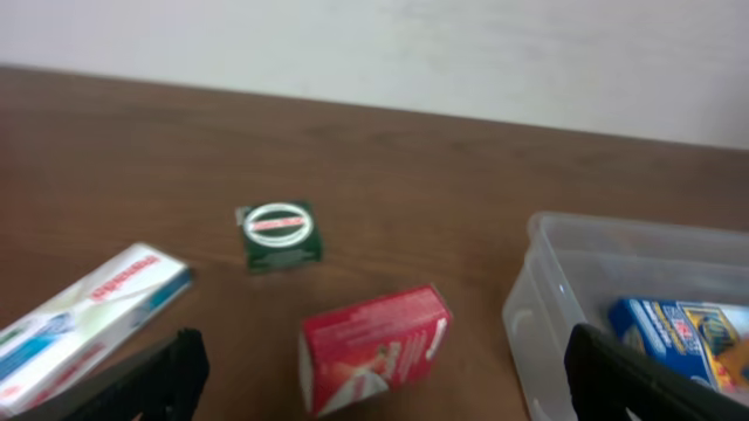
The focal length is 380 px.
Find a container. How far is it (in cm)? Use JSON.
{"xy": [599, 259], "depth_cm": 30.2}
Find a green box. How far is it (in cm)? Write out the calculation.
Position in the image: (276, 223)
Opposite edges: (243, 241), (316, 227)
Size in the image = sqrt((316 - 243)^2 + (241 - 227)^2) = 74 px
Physical size: about 6.1 cm
Depth = focal length * physical size / size in the image = 380 * 6.1 / 74 = 31.3 cm
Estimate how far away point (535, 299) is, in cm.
24.2
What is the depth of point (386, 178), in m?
0.456
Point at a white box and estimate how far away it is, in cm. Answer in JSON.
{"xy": [55, 344], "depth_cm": 22.6}
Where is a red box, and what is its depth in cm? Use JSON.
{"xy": [368, 343], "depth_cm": 20.7}
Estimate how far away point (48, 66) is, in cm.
55.0
